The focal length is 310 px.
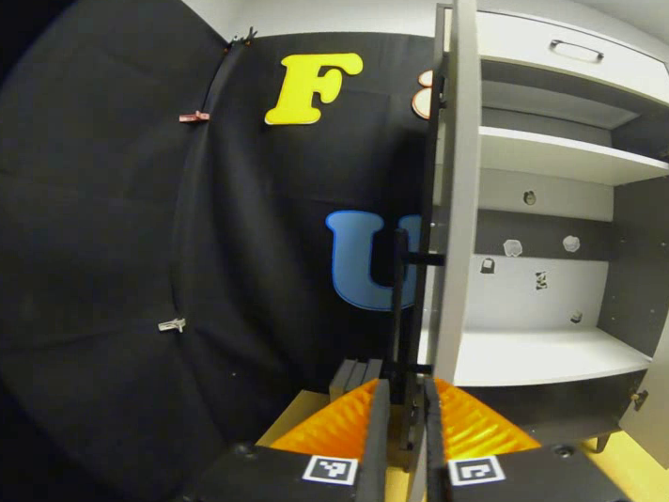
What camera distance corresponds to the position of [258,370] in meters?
0.83

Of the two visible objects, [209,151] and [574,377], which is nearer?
[574,377]

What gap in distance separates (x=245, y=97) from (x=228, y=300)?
67.9 centimetres

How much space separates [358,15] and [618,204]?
3.298 feet

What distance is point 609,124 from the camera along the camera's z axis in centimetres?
41.3

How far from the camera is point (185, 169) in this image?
2.648ft

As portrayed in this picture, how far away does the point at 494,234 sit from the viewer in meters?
0.58

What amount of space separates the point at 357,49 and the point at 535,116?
559 mm

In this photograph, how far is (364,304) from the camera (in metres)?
0.75

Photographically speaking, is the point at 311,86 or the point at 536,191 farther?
the point at 311,86

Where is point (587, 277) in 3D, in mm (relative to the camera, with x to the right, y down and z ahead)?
(554, 77, 492)

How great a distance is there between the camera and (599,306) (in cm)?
47.9

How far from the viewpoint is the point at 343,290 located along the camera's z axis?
754 mm

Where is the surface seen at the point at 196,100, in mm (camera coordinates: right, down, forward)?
(-474, -520, 778)

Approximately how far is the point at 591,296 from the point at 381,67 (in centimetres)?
88.2

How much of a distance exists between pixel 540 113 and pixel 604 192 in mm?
263

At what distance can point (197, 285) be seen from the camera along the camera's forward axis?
2.736ft

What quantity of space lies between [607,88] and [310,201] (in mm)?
722

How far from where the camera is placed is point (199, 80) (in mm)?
767

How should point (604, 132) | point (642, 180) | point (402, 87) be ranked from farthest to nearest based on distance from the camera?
point (402, 87)
point (604, 132)
point (642, 180)

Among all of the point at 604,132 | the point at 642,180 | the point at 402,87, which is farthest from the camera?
the point at 402,87

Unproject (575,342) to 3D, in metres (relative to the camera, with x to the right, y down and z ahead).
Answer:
(0.474, 0.226, 0.440)

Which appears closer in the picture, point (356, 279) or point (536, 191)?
point (536, 191)
